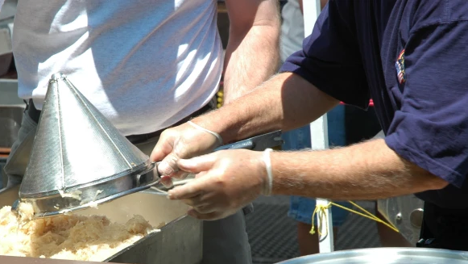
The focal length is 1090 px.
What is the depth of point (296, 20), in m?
3.391
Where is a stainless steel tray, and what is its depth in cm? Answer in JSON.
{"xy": [122, 209], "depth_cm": 227.0}
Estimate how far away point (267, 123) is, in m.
2.076
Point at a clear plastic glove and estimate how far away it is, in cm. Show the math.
Position in the image: (221, 182)
Opposite edges: (169, 198), (265, 168)
Size in pixels = sqrt((265 - 169)^2 + (198 - 168)^2) = 101 px
Physical size: about 16.0 cm
Depth = focal length * physical size / size in pixels = 1090 * 16.0 / 101 = 172.7 cm
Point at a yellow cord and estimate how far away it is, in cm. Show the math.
Position in the image: (325, 209)
Opposite edges: (312, 215), (399, 230)
Size in pixels = sqrt((399 - 312)^2 + (230 - 215)^2) = 88 px
Physical size: about 23.6 cm
Depth = focal length * physical size / size in pixels = 1090 * 23.6 / 88 = 292.3 cm
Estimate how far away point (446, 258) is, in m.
1.660
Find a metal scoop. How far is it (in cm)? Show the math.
Position in the image: (89, 156)
Opposite edges: (31, 158), (282, 141)
Size in pixels = sqrt((282 - 31)^2 + (158 - 141)^2) = 252 px
Physical size: about 42.8 cm
Depth = focal length * physical size / size in pixels = 1090 * 42.8 / 252 = 185.1 cm
